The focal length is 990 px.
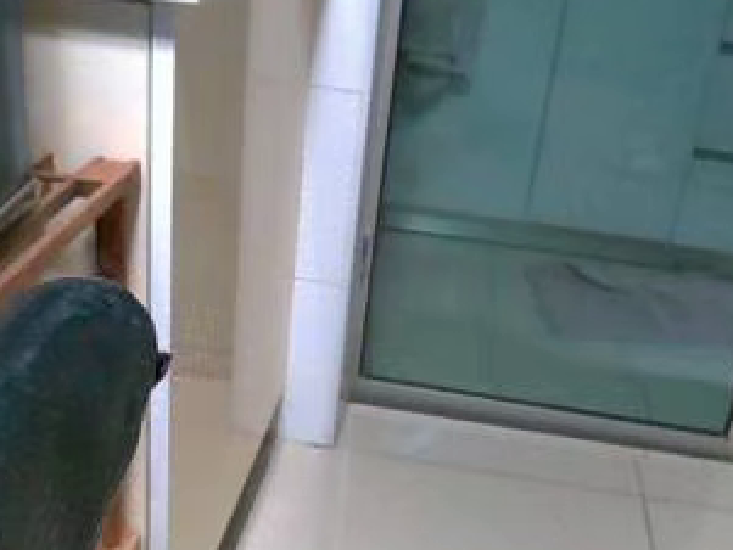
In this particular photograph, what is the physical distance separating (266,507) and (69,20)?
2.388 ft

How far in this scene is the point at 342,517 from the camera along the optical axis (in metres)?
1.23

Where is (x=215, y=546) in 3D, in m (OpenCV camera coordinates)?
(-0.164, 0.293, 1.059)

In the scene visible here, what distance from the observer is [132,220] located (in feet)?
2.37

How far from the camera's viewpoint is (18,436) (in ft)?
0.24

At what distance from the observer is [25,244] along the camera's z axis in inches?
23.39

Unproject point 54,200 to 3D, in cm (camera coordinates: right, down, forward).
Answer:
(-20.5, -4.9, 64.0)

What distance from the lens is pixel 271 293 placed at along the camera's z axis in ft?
3.69

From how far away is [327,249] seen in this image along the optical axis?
1.22 metres

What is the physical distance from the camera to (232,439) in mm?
1064

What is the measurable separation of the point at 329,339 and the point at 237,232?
0.37 metres

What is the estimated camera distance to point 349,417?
1406 mm

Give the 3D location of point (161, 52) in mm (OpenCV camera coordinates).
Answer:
(-144, -156, 683)

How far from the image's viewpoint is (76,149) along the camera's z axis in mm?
717
